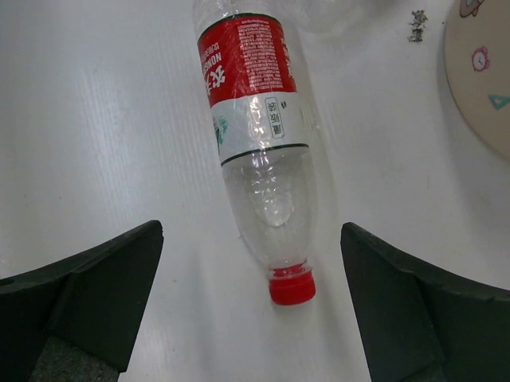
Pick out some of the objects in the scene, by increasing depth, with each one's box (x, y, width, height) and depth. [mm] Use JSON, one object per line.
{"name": "clear plastic bottle", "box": [193, 0, 123, 305], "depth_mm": 195}
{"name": "beige round plate", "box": [445, 0, 65, 158], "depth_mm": 207}

